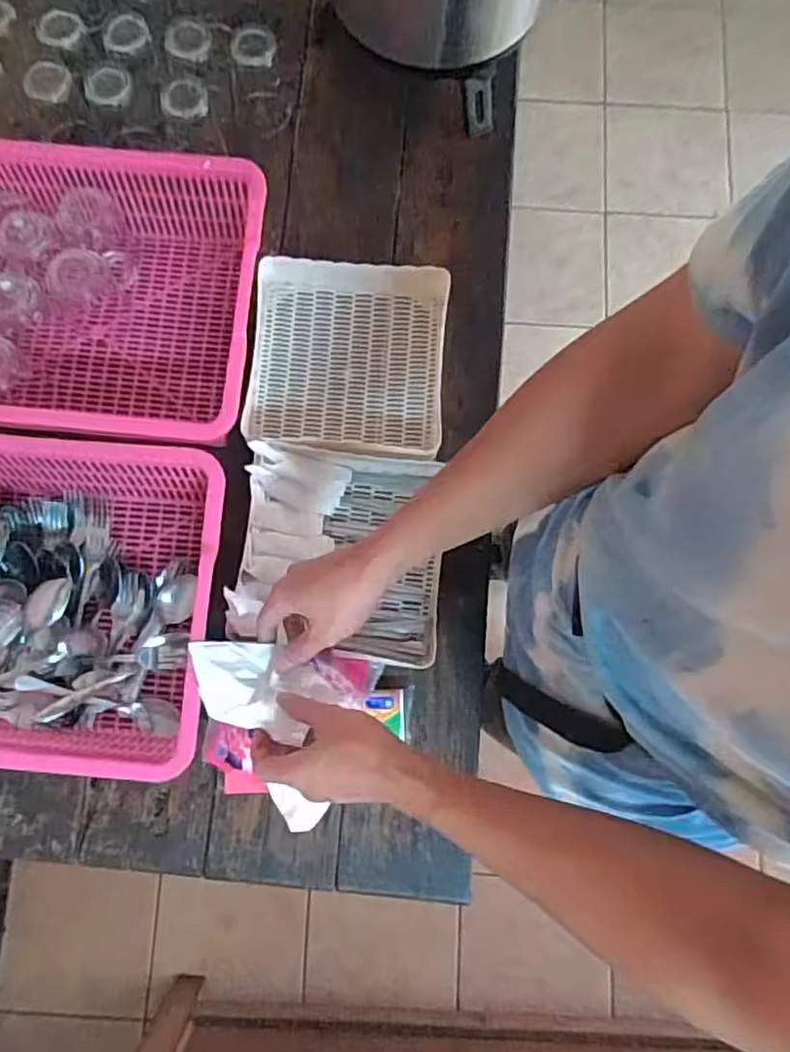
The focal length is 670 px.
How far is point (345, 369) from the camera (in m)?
0.721
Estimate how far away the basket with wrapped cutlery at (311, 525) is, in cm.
70.5
